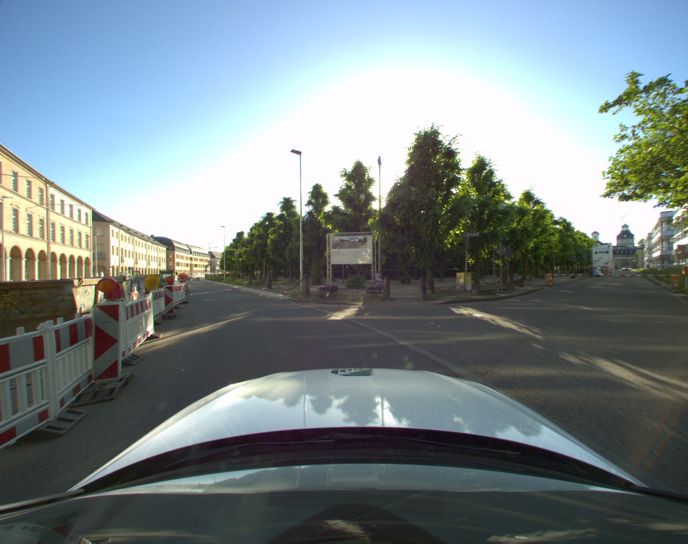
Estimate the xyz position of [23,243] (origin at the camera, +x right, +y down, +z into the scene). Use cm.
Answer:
(-3544, -291, 2805)

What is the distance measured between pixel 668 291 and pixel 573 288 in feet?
14.0

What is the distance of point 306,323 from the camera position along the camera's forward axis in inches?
307

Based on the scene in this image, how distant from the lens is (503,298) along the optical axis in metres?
13.4

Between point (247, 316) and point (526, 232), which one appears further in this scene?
point (526, 232)

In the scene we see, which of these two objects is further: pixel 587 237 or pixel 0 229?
pixel 587 237

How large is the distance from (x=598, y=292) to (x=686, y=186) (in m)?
6.51

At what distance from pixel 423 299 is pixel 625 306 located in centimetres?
741

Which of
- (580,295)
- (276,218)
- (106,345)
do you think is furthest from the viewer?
(276,218)

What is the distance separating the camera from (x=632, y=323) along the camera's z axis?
687 cm

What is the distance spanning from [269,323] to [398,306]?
5.57m

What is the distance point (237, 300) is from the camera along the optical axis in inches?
597

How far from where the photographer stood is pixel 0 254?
2502 centimetres

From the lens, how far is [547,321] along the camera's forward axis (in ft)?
23.8

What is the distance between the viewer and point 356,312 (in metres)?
9.36

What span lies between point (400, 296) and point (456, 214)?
5198 millimetres

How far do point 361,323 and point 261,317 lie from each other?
387cm

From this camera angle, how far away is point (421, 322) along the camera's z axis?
743 cm

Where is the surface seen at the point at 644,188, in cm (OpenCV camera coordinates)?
(1269, -347, 1107)

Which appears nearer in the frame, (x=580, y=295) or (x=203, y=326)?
(x=203, y=326)

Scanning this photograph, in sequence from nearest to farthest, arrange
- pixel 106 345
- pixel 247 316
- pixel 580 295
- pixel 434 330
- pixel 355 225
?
1. pixel 106 345
2. pixel 434 330
3. pixel 247 316
4. pixel 580 295
5. pixel 355 225

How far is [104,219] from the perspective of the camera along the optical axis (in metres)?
57.6

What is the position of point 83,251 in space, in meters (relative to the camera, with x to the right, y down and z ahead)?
(-45.33, -3.16, 43.92)
